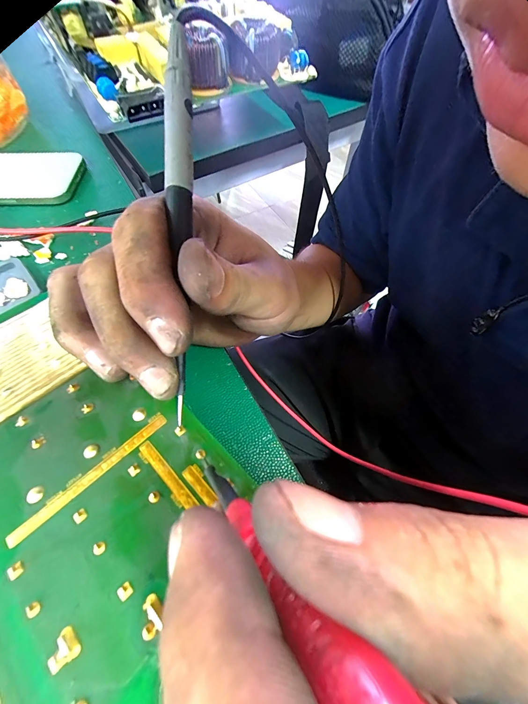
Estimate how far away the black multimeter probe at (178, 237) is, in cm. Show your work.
Edge pixels: (178, 20), (178, 426)
True span ≈ 13.4 cm
Span in pixels = 426 − 20 = 406 px
Focal length ≈ 280 px
Distance = focal length × true span ÷ span in pixels = 280 × 13.4 ÷ 406 = 9.2 cm
